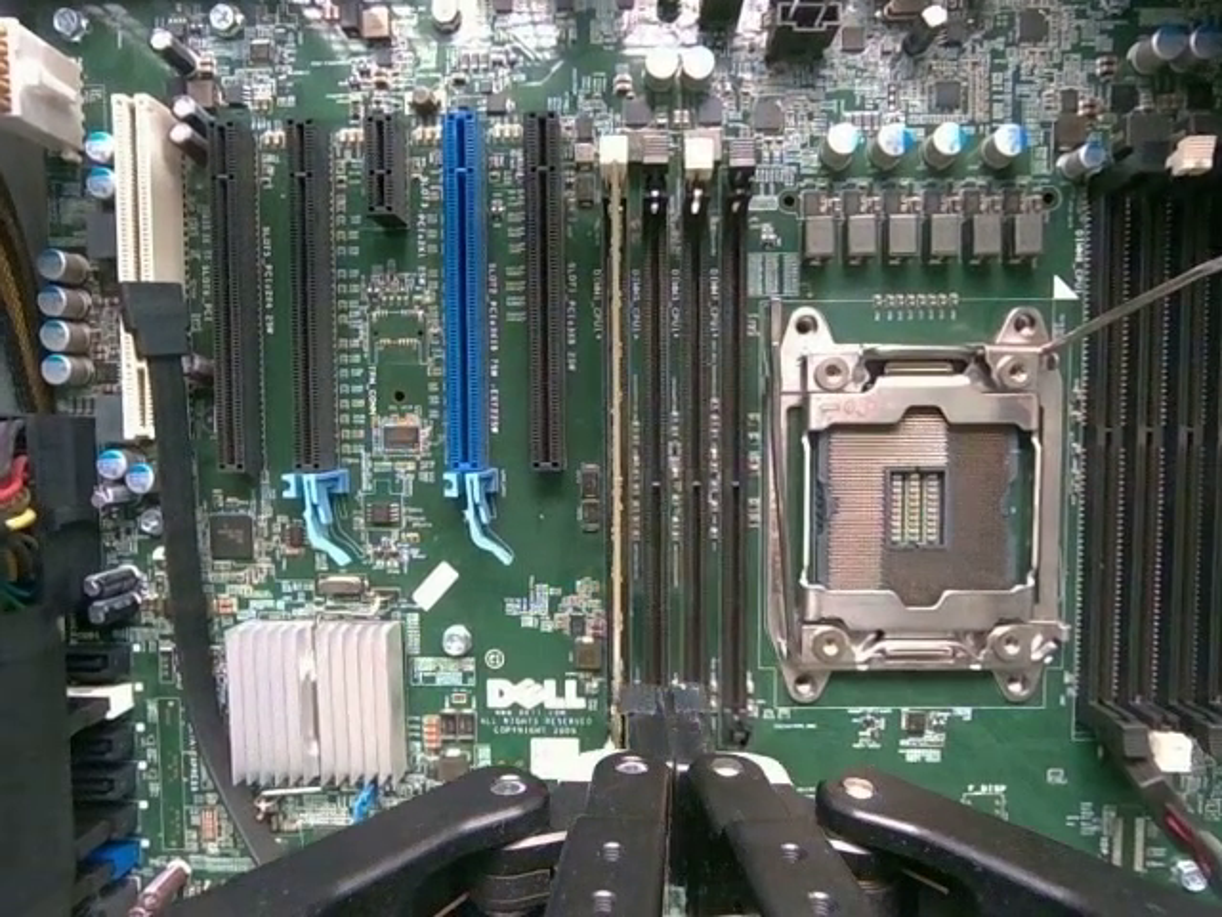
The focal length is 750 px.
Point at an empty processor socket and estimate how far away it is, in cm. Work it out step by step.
Position in the image: (915, 501)
Edges: (915, 349), (918, 670)
Apparent size = √((918 - 915)² + (670 - 349)²) = 321 px
Real size ≈ 8.4 cm
Distance = focal length × real size / apparent size = 750 × 8.4 / 321 = 19.6 cm
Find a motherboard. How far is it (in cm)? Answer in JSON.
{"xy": [518, 574], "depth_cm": 20.3}
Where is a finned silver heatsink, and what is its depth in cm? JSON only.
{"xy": [314, 700], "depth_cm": 19.9}
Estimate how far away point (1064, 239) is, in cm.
19.4
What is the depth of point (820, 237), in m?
0.190
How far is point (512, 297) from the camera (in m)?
0.199
